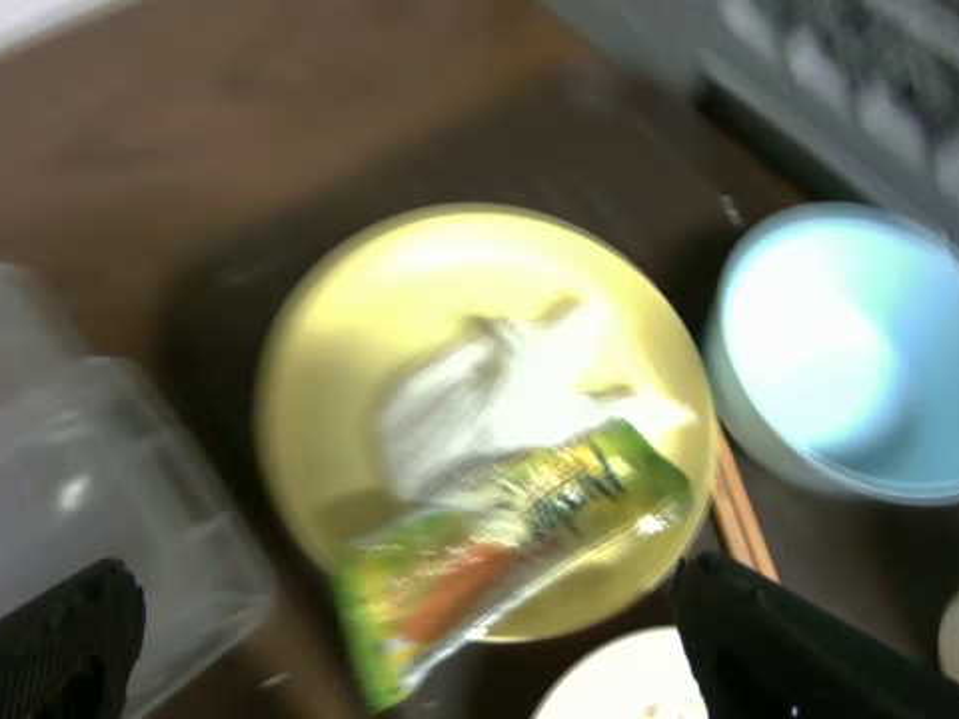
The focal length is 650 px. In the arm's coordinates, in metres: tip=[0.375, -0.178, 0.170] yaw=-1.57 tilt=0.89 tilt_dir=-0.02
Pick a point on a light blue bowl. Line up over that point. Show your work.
Light blue bowl: at (870, 348)
Spot straight below the gripper: (389, 631)
Error right in the picture ≈ 0.218 m
Error up in the picture ≈ 0.121 m
Picture right, in the arm's axes = (cos(yaw), sin(yaw)) = (cos(-1.57), sin(-1.57)) = (0.001, -1.000)
Picture up, in the arm's axes = (-sin(yaw), cos(yaw)) = (1.000, 0.001)
Move = error right × picture right + error up × picture up = 0.218 × (0.001, -1.000) + 0.121 × (1.000, 0.001) = (0.121, -0.218) m
New position = tip + move = (0.375, -0.178) + (0.121, -0.218) = (0.496, -0.396) m
Length of the move = √(0.121² + (-0.218)²) = 0.249 m
Lined up before the move (within 0.02 m)? 0.249 ≥ 0.02, so no
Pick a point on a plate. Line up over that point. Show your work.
Plate: at (452, 262)
Spot straight below the gripper: (389, 631)
Error right in the picture ≈ 0.028 m
Error up in the picture ≈ 0.162 m
Picture right, in the arm's axes = (cos(yaw), sin(yaw)) = (cos(-1.57), sin(-1.57)) = (0.001, -1.000)
Picture up, in the arm's axes = (-sin(yaw), cos(yaw)) = (1.000, 0.001)
Move = error right × picture right + error up × picture up = 0.028 × (0.001, -1.000) + 0.162 × (1.000, 0.001) = (0.162, -0.028) m
New position = tip + move = (0.375, -0.178) + (0.162, -0.028) = (0.537, -0.206) m
Length of the move = √(0.162² + (-0.028)²) = 0.164 m
Lined up before the move (within 0.02 m)? 0.164 ≥ 0.02, so no
